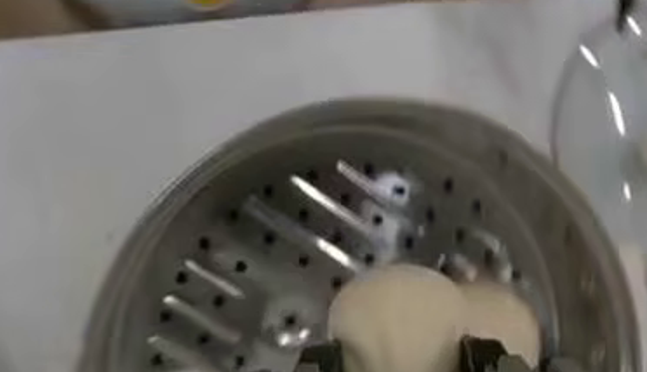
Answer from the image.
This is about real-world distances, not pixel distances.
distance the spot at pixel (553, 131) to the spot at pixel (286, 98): 26 cm
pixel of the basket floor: (230, 292)
